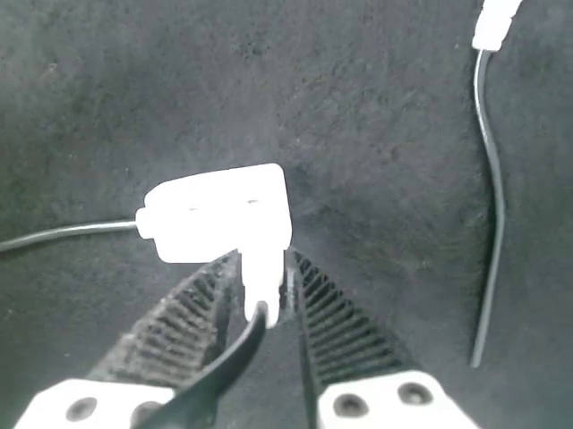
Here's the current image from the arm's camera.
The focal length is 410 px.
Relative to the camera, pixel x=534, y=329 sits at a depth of 171 mm.
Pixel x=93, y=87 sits 147 mm from the camera.
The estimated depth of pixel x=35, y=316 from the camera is 174 mm.
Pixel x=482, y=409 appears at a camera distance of 183 mm.
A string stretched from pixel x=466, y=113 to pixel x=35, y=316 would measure 191 mm.
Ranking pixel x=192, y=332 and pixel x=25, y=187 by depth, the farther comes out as pixel x=25, y=187.
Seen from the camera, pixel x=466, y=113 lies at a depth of 147 mm.
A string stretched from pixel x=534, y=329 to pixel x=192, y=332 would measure 151 mm.
